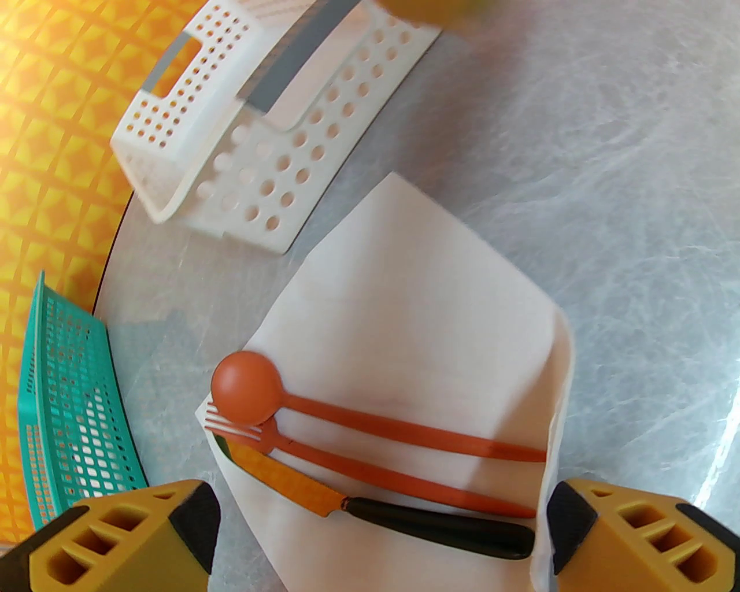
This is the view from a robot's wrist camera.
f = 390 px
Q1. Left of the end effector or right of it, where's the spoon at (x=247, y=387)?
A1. left

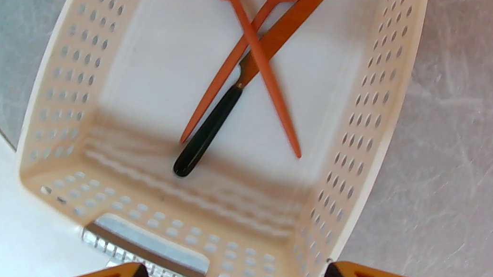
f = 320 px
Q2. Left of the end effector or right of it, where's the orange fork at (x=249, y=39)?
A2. right

